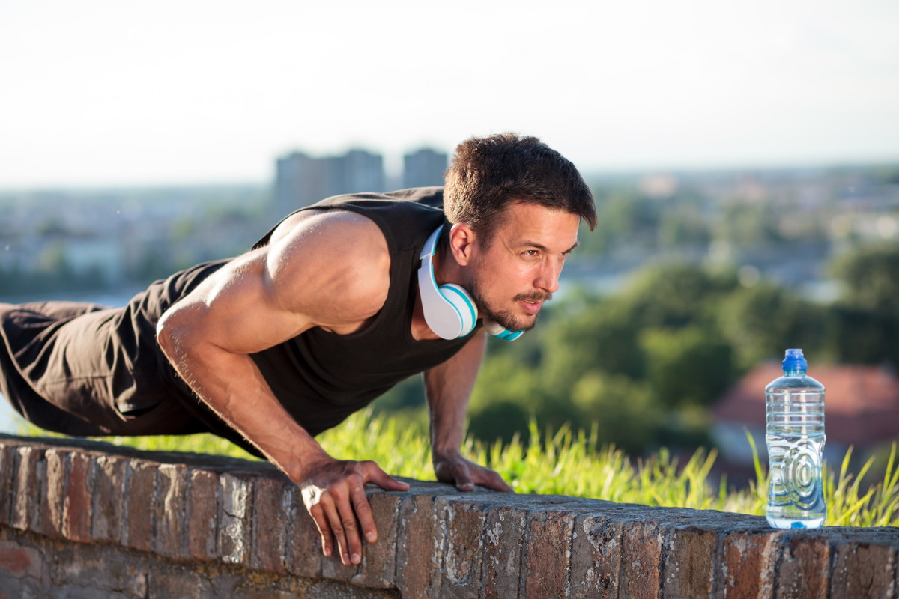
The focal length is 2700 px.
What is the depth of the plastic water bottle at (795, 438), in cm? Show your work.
Endpoints: (797, 348), (796, 528)
Real size ~ 21.8 cm
Apparent size = sqrt((797 - 796)**2 + (528 - 348)**2) = 180 px
Distance from the camera = focal length * real size / apparent size = 2700 * 21.8 / 180 = 327.0 cm
